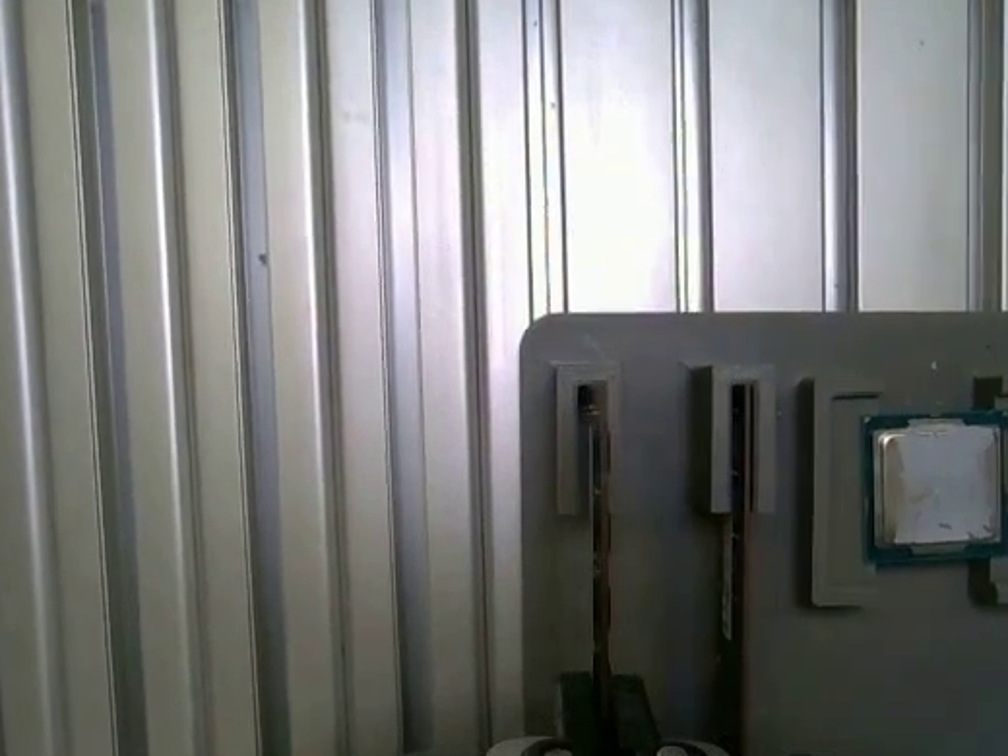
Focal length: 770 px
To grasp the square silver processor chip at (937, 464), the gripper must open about 0.032 m.
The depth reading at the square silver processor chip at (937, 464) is 0.189 m.
